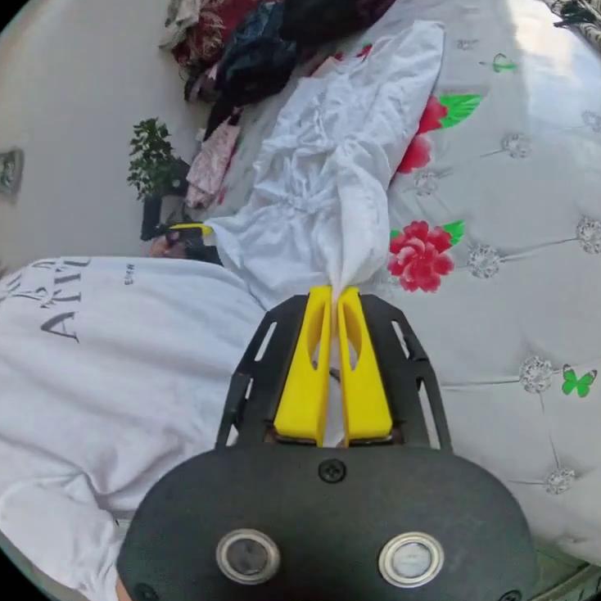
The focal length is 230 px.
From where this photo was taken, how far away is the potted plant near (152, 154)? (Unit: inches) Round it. 43 in
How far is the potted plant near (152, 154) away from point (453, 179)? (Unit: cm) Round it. 162 cm
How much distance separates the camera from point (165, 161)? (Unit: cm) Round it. 113 cm
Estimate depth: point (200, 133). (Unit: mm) 1429 mm
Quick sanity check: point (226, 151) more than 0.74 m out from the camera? yes
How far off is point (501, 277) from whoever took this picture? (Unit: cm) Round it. 20 cm
